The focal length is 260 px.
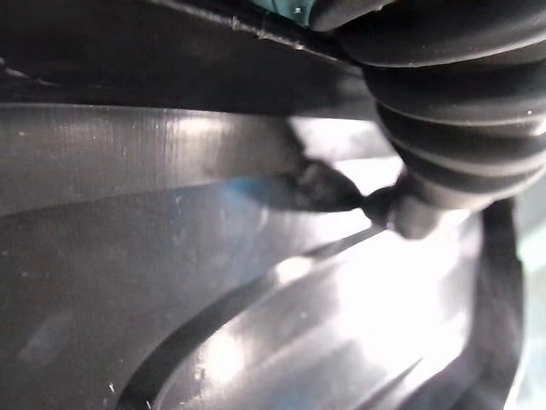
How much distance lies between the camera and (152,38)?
0.262 feet

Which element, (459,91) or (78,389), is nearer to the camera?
(459,91)

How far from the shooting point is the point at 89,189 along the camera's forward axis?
9.8 centimetres

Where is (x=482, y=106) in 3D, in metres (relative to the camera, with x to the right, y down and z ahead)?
(0.051, -0.027, 0.065)

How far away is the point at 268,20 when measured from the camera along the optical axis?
0.199ft

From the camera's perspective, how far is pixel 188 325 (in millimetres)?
114

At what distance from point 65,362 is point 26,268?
0.041 metres

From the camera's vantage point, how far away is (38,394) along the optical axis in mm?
97

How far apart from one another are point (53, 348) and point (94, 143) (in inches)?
3.22

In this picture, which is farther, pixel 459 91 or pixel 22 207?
pixel 22 207

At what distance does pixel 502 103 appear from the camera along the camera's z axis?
2.46 inches

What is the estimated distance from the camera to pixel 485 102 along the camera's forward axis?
6.5 cm

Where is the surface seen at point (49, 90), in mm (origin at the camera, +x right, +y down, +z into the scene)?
(-81, -42, 89)

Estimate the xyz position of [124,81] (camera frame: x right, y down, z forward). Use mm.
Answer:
(-57, -48, 94)

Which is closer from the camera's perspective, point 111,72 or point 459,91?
point 459,91

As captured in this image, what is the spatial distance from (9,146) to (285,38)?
0.097 metres

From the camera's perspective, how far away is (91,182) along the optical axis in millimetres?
98

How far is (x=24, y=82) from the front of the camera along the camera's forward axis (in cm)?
8.4

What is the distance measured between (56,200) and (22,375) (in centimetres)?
6.8

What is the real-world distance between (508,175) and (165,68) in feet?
0.375
